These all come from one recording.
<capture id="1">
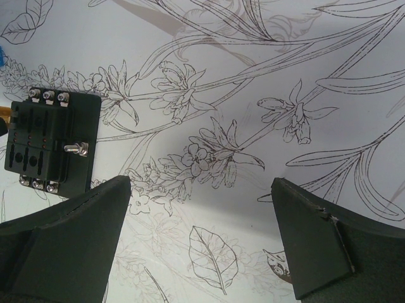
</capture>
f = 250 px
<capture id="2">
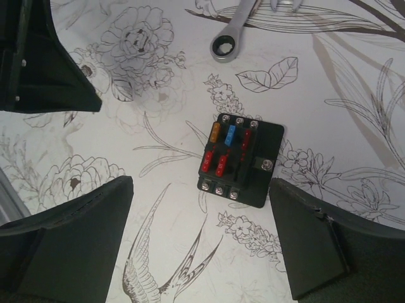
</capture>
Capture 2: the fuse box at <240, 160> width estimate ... 7.0 cm
